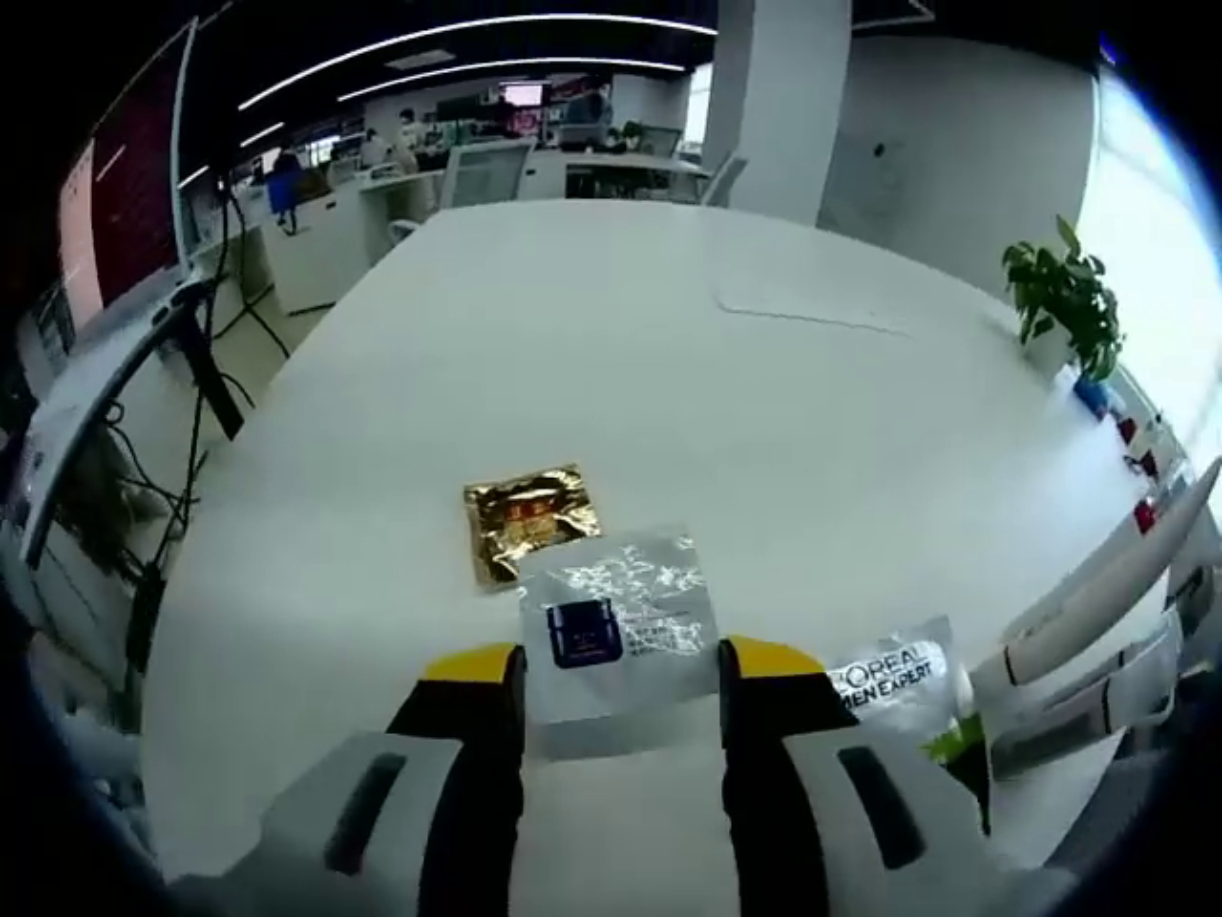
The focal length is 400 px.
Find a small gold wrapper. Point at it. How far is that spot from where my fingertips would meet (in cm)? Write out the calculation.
Where the fingertips would meet: at (611, 614), depth ≈ 12.4 cm
Small gold wrapper: at (537, 511), depth ≈ 20.0 cm
Ahead = object depth - fingertip depth = 20.0 - 12.4 = 7.6 cm
Right of the fingertips ≈ -3.9 cm
Down from the fingertips ≈ -2.4 cm
Distance = √(ahead² + right² + down²) = √(7.6² + (-3.9)² + (-2.4)²) = 8.9 cm
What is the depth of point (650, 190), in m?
2.764
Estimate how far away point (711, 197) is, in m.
1.482
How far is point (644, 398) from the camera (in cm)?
27.1
